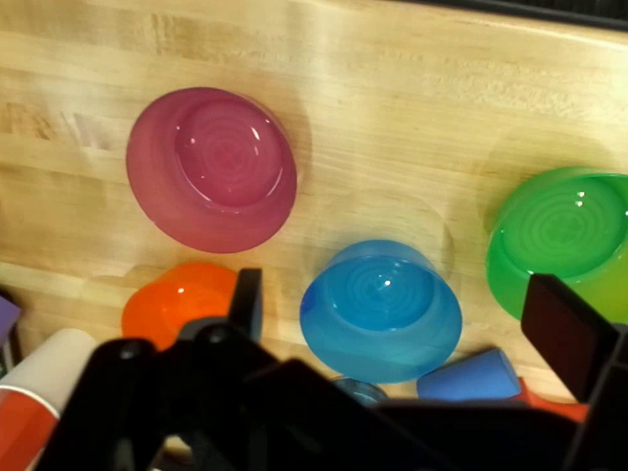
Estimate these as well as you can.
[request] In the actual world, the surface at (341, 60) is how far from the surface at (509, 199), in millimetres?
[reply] Approximately 149 mm.
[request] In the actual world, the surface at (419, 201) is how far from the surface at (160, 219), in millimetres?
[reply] Approximately 194 mm.
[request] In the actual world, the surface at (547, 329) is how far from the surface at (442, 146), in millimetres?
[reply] Approximately 212 mm.
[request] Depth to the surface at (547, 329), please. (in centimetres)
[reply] Approximately 14.6 cm.
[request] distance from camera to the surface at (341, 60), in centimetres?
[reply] Approximately 31.8 cm.
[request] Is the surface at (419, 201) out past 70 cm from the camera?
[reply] No.
